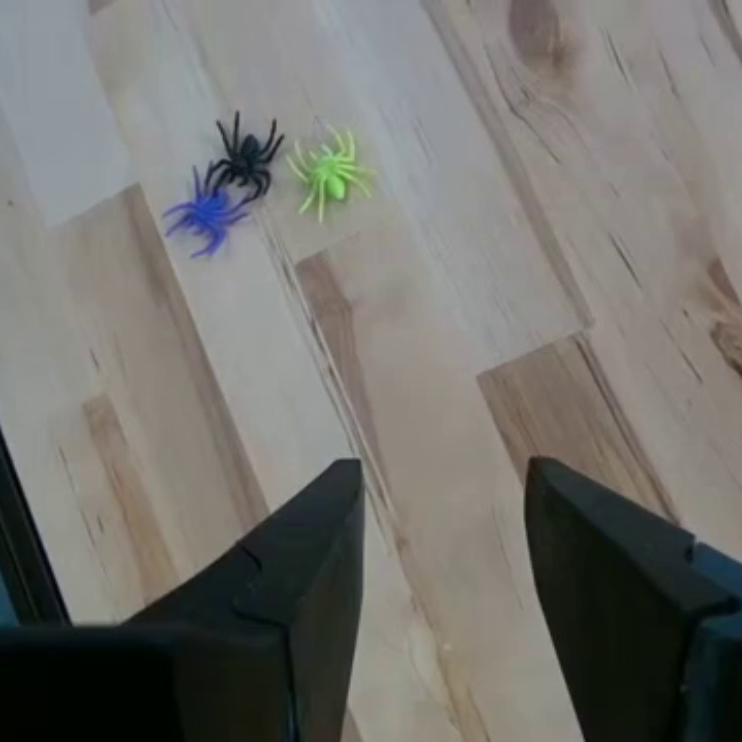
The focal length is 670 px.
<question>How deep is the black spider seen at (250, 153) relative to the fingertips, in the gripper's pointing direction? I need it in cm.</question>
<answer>17 cm</answer>
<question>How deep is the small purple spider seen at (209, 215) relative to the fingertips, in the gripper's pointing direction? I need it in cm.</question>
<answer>16 cm</answer>
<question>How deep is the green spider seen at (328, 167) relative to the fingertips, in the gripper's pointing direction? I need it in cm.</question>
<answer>16 cm</answer>
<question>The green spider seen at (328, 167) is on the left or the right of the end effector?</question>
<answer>Left</answer>
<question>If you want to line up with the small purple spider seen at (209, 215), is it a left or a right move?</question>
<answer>Left</answer>
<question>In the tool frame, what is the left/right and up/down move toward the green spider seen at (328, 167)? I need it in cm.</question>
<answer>Left by 3 cm, up by 4 cm</answer>
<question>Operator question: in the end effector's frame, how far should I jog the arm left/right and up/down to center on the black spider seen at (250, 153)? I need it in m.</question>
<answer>Left by 0.06 m, up by 0.04 m</answer>
